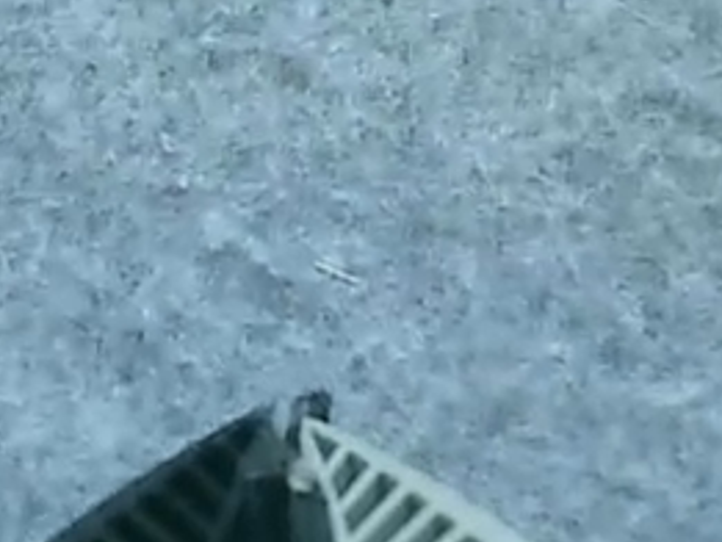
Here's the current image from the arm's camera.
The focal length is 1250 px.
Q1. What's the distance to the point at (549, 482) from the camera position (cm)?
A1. 16.2

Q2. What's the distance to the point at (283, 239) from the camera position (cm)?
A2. 17.7

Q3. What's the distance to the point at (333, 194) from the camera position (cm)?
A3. 17.7

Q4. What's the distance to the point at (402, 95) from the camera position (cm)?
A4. 17.7

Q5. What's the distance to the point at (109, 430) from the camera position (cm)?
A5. 17.8

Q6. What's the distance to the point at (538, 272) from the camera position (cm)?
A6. 16.8

